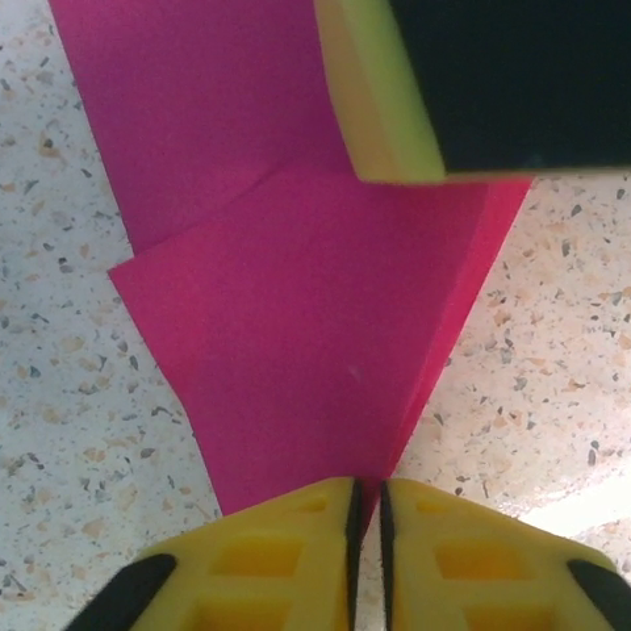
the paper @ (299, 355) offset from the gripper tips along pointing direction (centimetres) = 2
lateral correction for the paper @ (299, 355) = left
